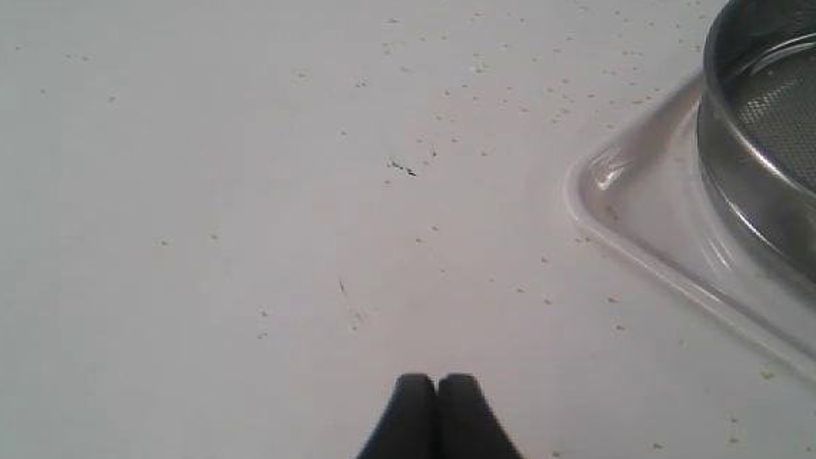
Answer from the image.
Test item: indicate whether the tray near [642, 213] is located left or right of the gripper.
right
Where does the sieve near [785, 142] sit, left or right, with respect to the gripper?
right
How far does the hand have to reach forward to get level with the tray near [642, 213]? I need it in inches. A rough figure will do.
7
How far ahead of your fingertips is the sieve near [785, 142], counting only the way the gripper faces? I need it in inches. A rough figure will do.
8
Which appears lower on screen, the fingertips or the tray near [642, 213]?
the fingertips
